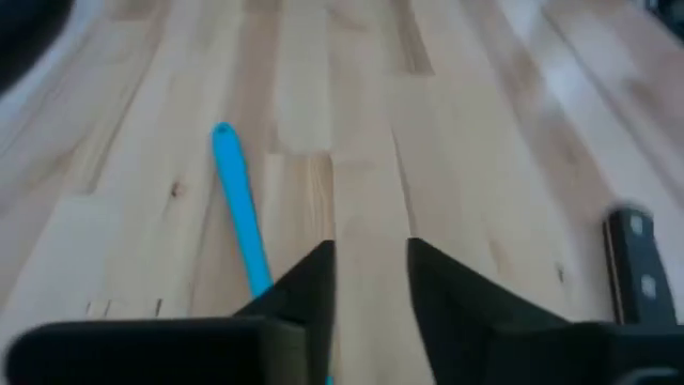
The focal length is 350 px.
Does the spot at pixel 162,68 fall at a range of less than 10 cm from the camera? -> no
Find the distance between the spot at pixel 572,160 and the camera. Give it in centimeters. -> 23.3 cm from the camera.
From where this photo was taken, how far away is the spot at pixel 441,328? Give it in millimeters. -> About 78 mm from the camera.
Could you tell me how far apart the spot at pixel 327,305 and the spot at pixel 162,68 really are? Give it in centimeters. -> ~29.7 cm
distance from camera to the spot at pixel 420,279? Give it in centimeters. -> Roughly 9.0 cm.
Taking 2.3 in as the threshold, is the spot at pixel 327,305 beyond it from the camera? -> yes
